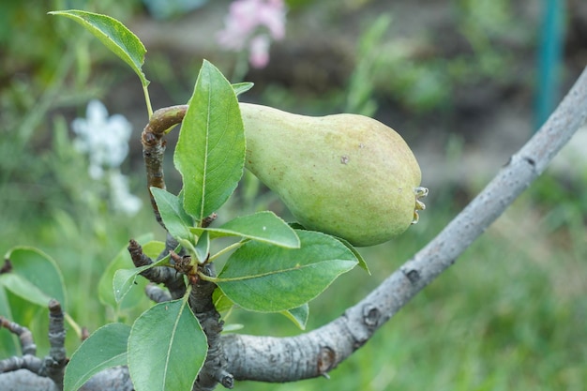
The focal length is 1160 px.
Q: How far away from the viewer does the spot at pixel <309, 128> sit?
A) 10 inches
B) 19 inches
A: B
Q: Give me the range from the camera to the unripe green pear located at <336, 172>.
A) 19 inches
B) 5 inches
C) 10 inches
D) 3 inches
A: A
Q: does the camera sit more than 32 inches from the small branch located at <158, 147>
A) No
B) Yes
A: A
